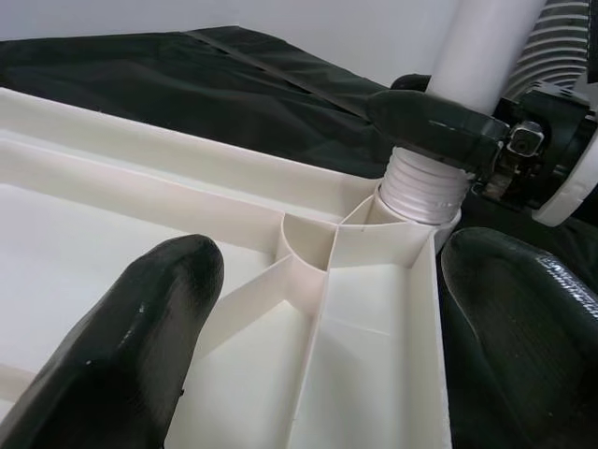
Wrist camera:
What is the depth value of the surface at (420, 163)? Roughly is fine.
20 centimetres.
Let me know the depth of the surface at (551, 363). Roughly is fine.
6 centimetres.
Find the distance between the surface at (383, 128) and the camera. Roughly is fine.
19 centimetres.
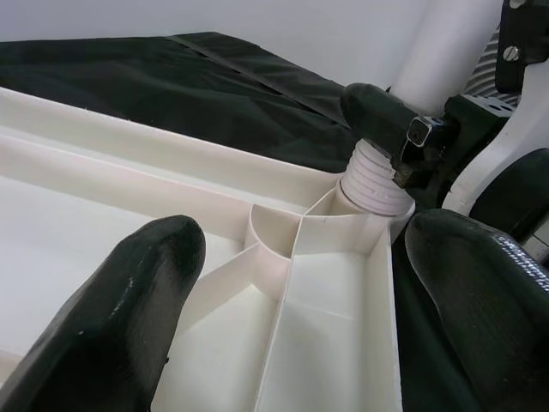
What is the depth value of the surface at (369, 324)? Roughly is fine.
19 centimetres.
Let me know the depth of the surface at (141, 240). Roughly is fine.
7 centimetres.
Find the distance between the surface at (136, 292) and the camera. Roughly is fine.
6 centimetres.
